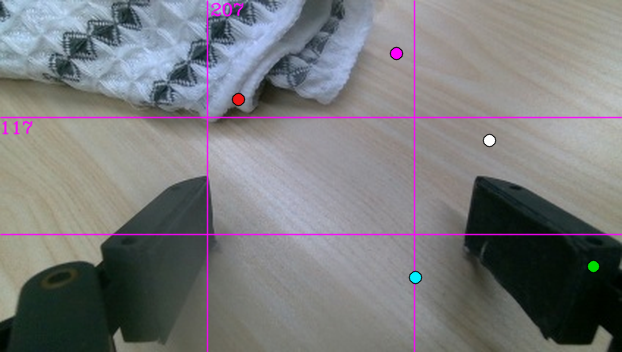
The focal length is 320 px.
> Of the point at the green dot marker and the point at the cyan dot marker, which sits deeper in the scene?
The point at the cyan dot marker
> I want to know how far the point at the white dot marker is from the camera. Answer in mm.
Approximately 121 mm
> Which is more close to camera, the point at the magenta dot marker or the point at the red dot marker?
The point at the red dot marker
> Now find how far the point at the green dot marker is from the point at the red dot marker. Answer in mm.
Approximately 109 mm
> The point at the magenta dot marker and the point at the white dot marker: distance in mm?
Approximately 56 mm
